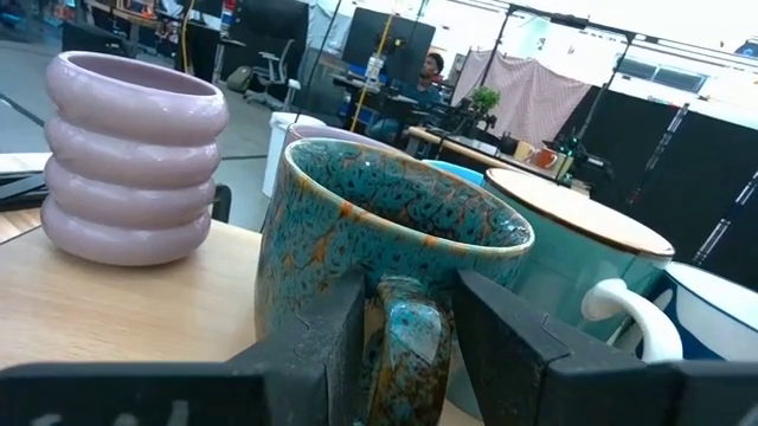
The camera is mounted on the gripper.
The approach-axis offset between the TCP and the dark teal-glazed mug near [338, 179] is 3 inches.
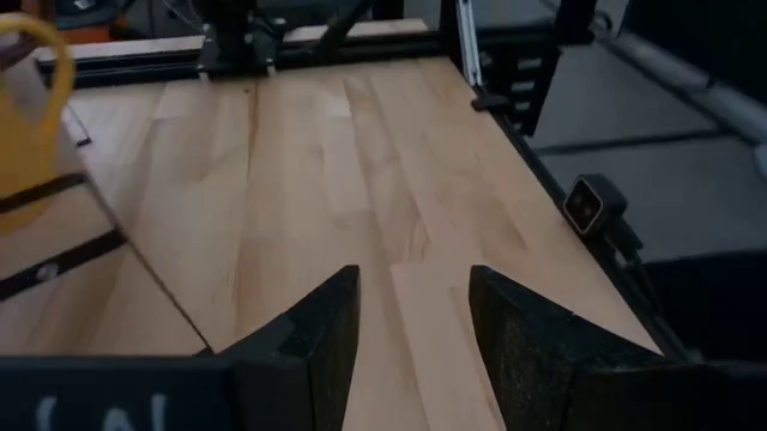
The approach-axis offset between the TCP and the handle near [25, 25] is 4 inches.
